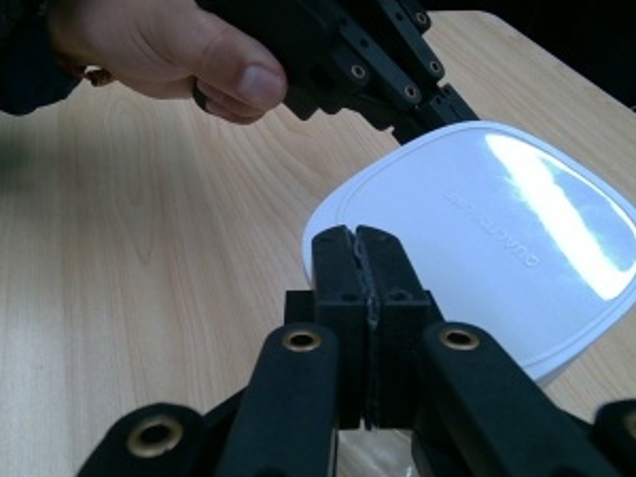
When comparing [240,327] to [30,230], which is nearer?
[240,327]

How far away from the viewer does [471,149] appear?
0.150m

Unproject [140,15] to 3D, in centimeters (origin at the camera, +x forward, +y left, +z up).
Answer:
(17.3, 6.8, 8.5)

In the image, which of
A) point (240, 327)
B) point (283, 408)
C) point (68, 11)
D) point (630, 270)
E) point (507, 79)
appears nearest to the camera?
point (283, 408)

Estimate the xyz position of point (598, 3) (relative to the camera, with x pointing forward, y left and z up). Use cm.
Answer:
(138.0, -84.7, 71.1)

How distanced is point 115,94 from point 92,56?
185mm

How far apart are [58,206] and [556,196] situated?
0.269 m

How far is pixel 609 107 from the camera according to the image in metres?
0.463

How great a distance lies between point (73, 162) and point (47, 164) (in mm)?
16

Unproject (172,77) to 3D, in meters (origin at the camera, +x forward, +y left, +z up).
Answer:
(0.191, 0.061, 0.067)

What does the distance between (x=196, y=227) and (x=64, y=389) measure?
11.3cm

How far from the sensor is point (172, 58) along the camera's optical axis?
176mm

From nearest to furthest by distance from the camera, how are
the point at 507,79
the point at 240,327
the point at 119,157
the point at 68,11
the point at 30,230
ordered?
1. the point at 68,11
2. the point at 240,327
3. the point at 30,230
4. the point at 119,157
5. the point at 507,79

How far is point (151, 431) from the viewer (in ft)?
0.191

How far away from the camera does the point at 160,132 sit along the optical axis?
1.120 ft

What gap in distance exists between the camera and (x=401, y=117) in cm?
18.1

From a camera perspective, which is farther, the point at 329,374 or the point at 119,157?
the point at 119,157

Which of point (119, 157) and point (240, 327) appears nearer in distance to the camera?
point (240, 327)

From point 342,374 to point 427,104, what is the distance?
0.134 meters

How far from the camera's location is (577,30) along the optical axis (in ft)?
4.714

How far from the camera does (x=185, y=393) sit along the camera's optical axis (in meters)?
0.211

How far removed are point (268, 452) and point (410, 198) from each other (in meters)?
0.099

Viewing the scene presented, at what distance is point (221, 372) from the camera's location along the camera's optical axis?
220 millimetres
